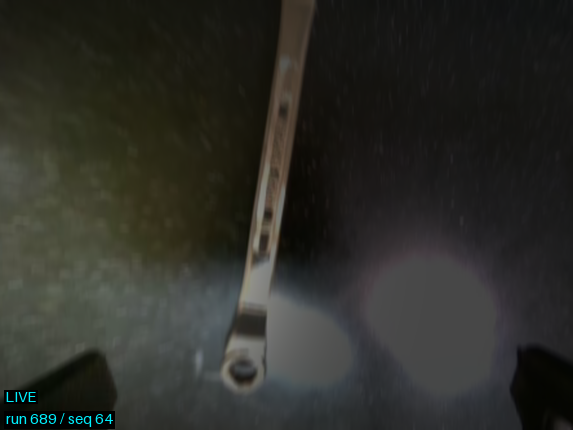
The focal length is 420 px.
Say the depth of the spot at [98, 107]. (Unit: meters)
0.184
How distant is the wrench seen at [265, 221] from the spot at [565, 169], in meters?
0.138
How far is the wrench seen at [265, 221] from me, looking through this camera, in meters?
0.187
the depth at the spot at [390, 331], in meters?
0.192
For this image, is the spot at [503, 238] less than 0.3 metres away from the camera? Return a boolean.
true
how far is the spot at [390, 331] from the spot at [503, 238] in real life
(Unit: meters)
0.068
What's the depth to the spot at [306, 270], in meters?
0.190
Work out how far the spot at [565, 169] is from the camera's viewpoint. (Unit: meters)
0.184
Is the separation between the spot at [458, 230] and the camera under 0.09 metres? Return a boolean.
false
